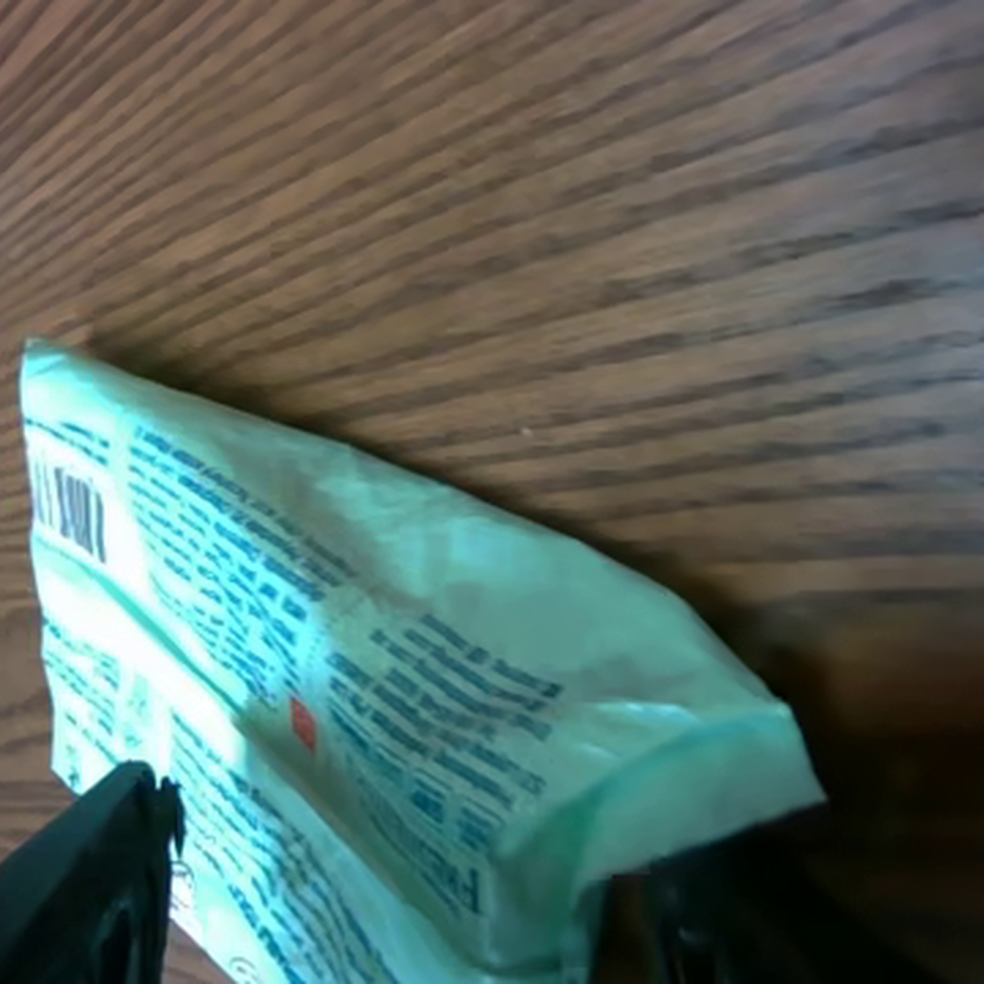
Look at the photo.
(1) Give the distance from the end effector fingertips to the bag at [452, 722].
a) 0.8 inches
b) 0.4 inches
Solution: a
